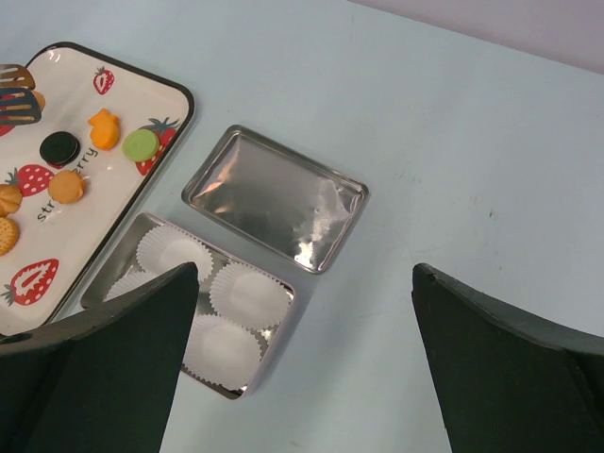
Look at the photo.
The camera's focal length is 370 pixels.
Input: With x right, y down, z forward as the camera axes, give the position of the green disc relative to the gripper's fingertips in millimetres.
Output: -203, -120, 307
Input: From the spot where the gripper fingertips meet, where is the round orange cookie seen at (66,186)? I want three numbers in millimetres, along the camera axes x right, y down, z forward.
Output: -284, -67, 285
